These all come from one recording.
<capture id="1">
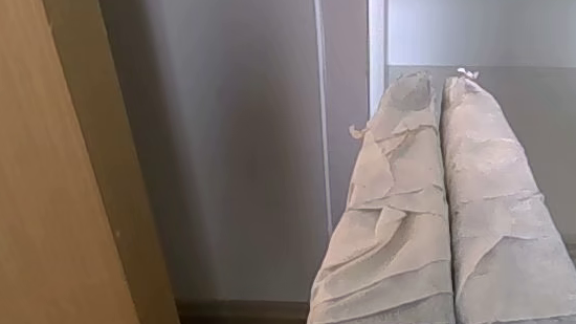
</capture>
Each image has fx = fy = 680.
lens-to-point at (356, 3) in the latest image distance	612 millimeters.
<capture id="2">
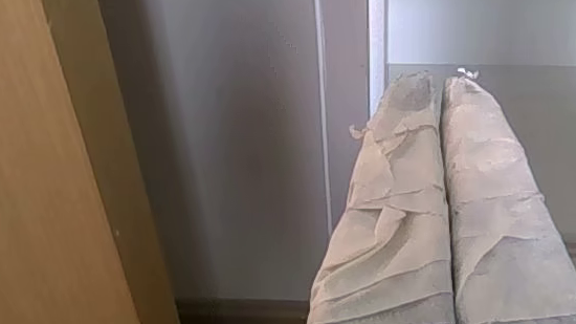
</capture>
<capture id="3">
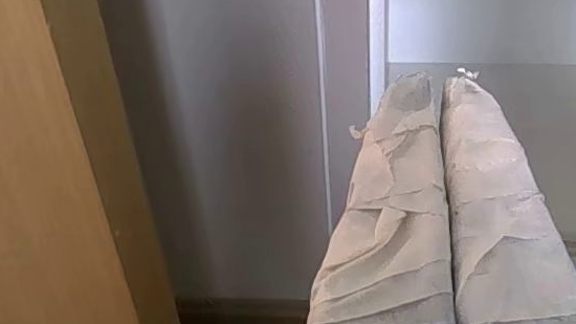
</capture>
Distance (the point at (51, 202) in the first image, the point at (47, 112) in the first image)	59 millimeters.
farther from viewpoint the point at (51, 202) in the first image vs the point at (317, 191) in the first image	The point at (317, 191) in the first image.
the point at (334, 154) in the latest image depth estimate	732 millimeters.
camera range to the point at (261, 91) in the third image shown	691 millimeters.
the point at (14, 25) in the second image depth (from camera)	291 millimeters.
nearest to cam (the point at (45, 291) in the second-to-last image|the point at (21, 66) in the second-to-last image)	The point at (21, 66) in the second-to-last image.
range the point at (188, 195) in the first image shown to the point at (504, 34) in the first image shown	746 millimeters.
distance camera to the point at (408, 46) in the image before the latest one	1297 millimeters.
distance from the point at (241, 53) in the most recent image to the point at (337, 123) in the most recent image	122 millimeters.
